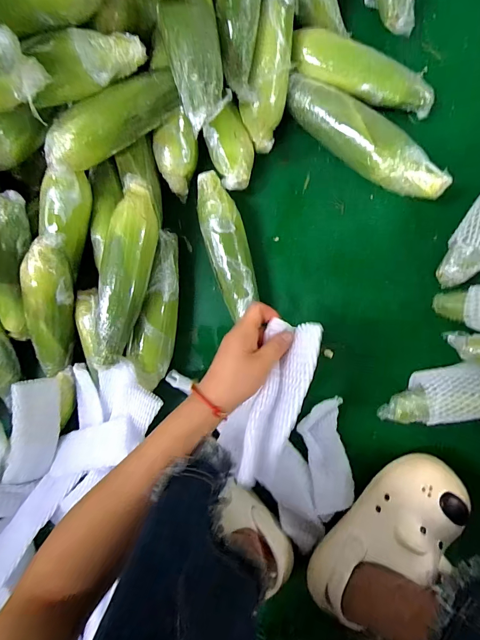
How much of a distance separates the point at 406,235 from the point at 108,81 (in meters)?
0.449

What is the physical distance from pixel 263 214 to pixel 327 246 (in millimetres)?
110

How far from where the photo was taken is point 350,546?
46.3 centimetres

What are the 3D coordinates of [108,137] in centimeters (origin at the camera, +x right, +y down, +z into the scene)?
(-16.4, -22.8, 43.0)

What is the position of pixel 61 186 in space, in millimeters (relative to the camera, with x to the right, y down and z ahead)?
(-239, -178, 460)

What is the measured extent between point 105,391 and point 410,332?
1.523ft

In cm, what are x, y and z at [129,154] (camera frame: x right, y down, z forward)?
(-16.0, -24.0, 50.0)

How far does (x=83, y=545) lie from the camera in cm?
29.4

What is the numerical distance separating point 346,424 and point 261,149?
42.9cm

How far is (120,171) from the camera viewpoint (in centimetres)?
50.9

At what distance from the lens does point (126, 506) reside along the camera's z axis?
12.24 inches

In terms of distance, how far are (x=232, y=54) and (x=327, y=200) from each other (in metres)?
0.226

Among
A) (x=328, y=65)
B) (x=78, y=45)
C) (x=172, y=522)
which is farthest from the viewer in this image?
(x=328, y=65)

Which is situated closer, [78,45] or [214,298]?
[78,45]

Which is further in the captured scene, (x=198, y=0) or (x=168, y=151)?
(x=168, y=151)

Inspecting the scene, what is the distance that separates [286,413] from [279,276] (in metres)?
0.236

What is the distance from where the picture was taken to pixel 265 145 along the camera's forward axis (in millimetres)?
500

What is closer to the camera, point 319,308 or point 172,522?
point 172,522

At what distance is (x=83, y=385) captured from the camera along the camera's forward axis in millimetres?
524

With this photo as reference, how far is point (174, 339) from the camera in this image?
52.7cm

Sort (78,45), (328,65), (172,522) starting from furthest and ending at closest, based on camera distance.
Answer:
1. (328,65)
2. (78,45)
3. (172,522)

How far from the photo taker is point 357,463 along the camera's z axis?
1.680 feet

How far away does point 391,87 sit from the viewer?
0.478 metres
